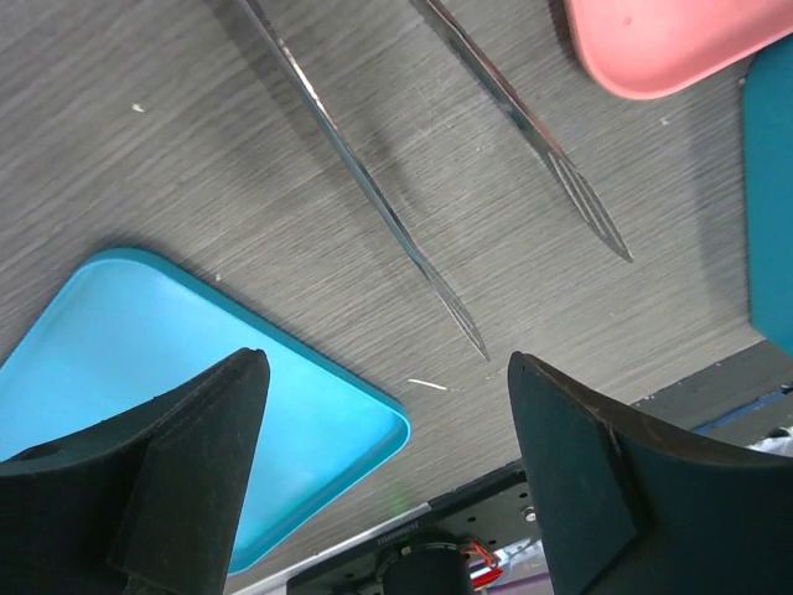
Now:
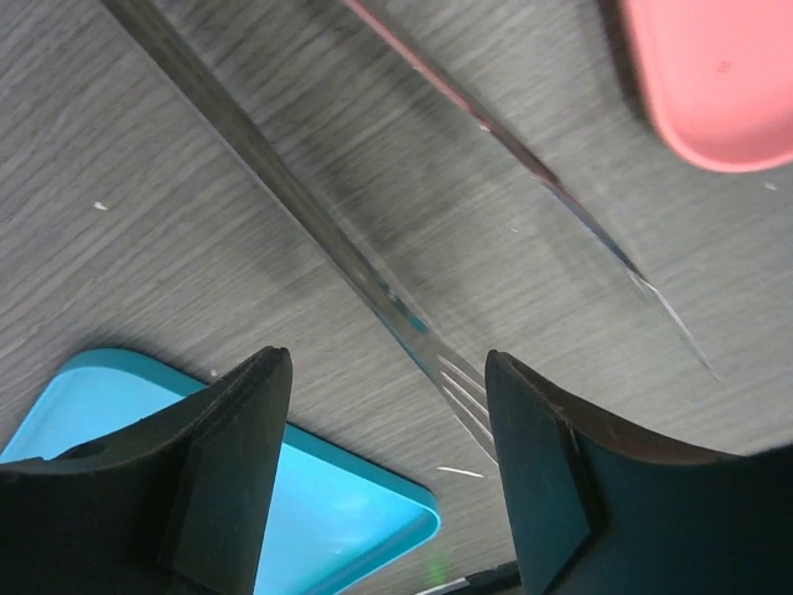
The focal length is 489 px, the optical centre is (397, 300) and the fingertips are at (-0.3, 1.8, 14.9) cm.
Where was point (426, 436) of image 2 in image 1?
[399, 347]
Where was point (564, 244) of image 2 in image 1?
[515, 163]
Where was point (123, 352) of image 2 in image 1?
[139, 252]
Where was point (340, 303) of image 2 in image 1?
[335, 209]
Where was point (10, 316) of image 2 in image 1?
[39, 212]
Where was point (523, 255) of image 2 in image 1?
[484, 171]
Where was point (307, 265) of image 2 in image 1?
[310, 173]
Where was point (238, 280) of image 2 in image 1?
[250, 184]
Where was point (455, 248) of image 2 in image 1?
[430, 162]
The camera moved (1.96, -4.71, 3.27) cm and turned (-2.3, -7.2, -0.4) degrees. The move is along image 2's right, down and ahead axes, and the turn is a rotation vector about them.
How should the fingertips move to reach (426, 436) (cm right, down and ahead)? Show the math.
Match in image 1: (399, 347)
Lens distortion: small
With the camera's turn undone = (399, 347) rotated by (2.3, 7.2, 0.4) degrees = (460, 328)
Shift in y = 328 − 436 = -108 px
Pixels from centre = 328 − 300 = 28 px
Depth = (focal length × move down − pixels from centre × move ahead) / shift = (489 × (-4.71) − 28 × 3.27) / (-108) = (-2303.19 − 91.56) / (-108) = -2394.75 / (-108) = 22.2 cm
Right of the camera = (x − centre x) × depth / focal length = (426 − 397) × 22.2 / 489 = 1.3 cm
Down from the camera = (y − centre y) × depth / focal length = (436 − 300) × 22.2 / 489 = 6.2 cm
From the fingertips = (right, down, depth) − fingertips = (1.3, 6.2, 22.2) − (-0.3, 1.8, 14.9) = (1.6, 4.4, 7.3) cm
Would the fingertips close on that exact spot? no
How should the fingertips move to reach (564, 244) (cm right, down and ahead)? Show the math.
Match in image 1: (515, 163)
Lens distortion: small
With the camera's turn undone = (515, 163) rotated by (2.3, 7.2, 0.4) degrees = (585, 137)
Shift in y = 137 − 244 = -107 px
Pixels from centre = 137 − 300 = -163 px
Depth = (focal length × move down − pixels from centre × move ahead) / shift = (489 × (-4.71) − (-163) × 3.27) / (-107) = (-2303.19 − (-533.01)) / (-107) = -1770.18 / (-107) = 16.5 cm
Right of the camera = (x − centre x) × depth / focal length = (564 − 397) × 16.5 / 489 = 5.6 cm
Down from the camera = (y − centre y) × depth / focal length = (244 − 300) × 16.5 / 489 = -1.9 cm
From the fingertips = (right, down, depth) − fingertips = (5.6, -1.9, 16.5) − (-0.3, 1.8, 14.9) = (5.9, -3.7, 1.6) cm
Would the fingertips close on that exact spot? no
